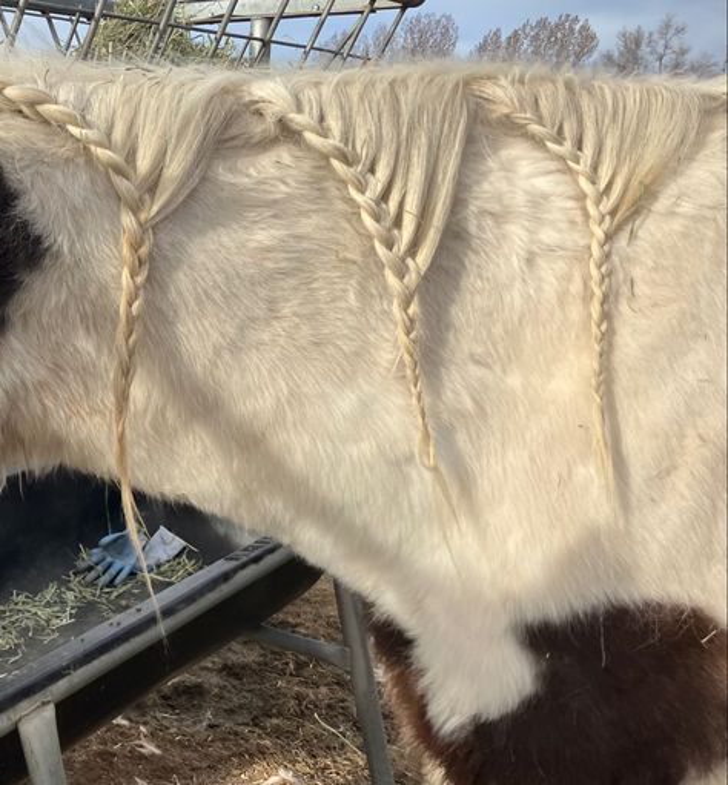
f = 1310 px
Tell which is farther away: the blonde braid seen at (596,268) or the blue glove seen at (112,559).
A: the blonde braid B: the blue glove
B
